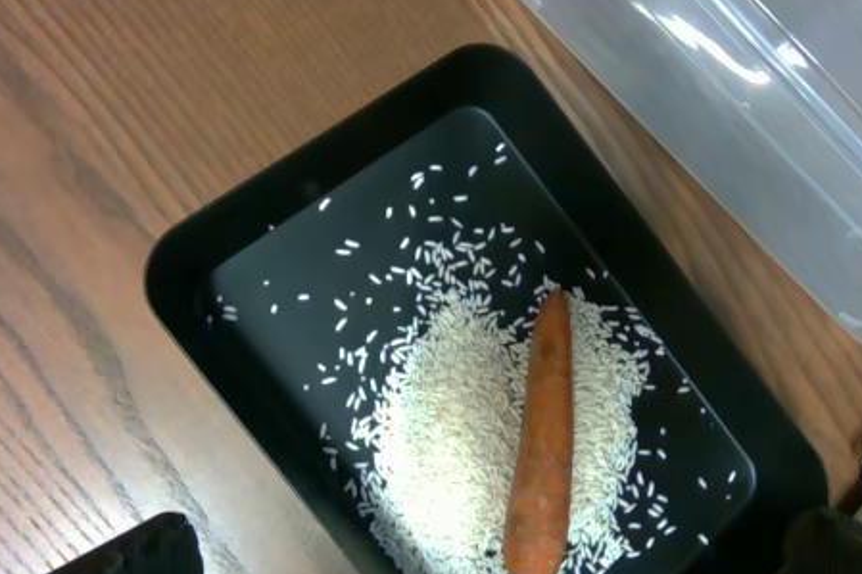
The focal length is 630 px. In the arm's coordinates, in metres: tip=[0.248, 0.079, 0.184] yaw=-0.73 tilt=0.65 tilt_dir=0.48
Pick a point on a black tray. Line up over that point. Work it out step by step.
Black tray: at (475, 104)
Spot straight below the gripper: (379, 458)
Offset right in the picture ≈ 0.041 m
Offset up in the picture ≈ 0.170 m
Picture right, in the arm's axes = (cos(yaw), sin(yaw)) = (cos(-0.73), sin(-0.73)) = (0.745, -0.667)
Picture up, in the arm's axes = (-sin(yaw), cos(yaw)) = (0.667, 0.745)
Move = offset right * picture right + offset up * picture up = 0.041 * (0.745, -0.667) + 0.170 * (0.667, 0.745) = (0.144, 0.099) m
New position = tip + move = (0.248, 0.079) + (0.144, 0.099) = (0.392, 0.178) m
Distance to move = sqrt(0.144^2 + 0.099^2) = 0.175 m
Lined up before the move (within 0.02 m)? 0.175 >= 0.02, so no
